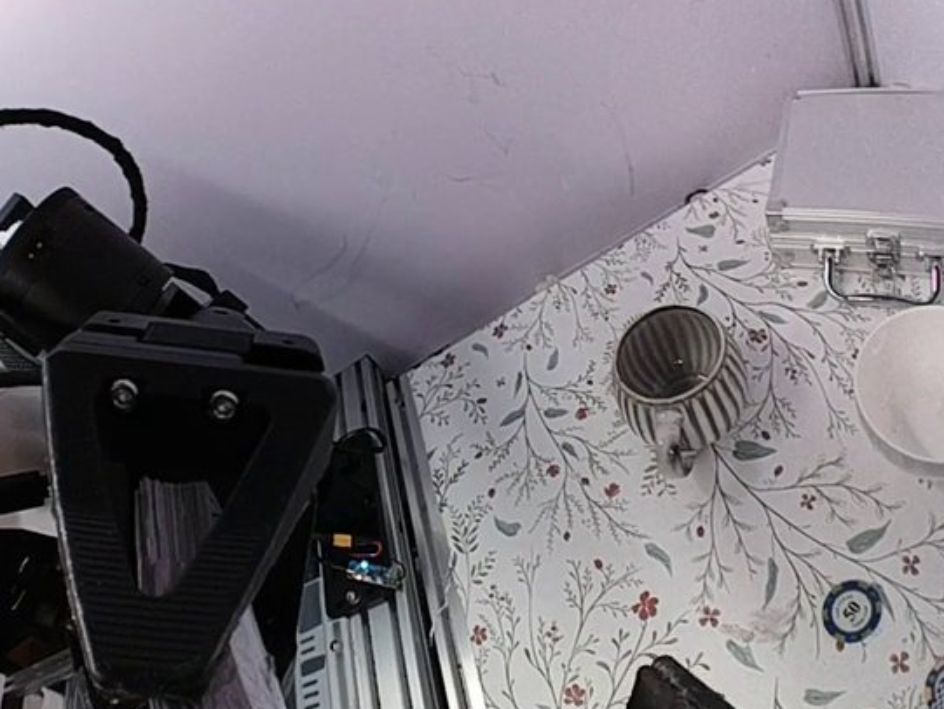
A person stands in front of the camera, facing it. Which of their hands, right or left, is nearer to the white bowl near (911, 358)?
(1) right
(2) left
(2) left
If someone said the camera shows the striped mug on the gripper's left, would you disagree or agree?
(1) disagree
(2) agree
(1) disagree
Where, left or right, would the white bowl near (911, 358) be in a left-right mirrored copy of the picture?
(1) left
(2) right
(1) left
